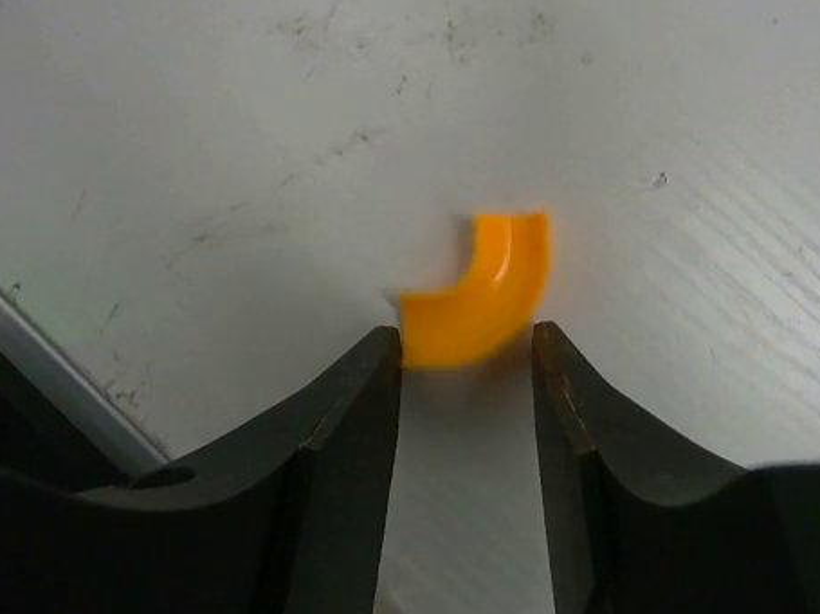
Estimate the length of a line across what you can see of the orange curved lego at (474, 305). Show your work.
Real span ≈ 3.0 cm
Endpoints: (474, 218), (474, 361)
Apparent span = 361 - 218 = 143 px
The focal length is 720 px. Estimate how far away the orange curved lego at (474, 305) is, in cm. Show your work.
Depth = focal length × real span / apparent span = 720 × 3.0 / 143 = 15.1 cm
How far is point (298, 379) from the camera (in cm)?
15.2
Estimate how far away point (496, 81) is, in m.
0.156
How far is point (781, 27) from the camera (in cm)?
15.5
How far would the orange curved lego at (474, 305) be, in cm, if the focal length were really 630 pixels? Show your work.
Depth = focal length × real span / apparent span = 630 × 3.0 / 143 = 13.2 cm
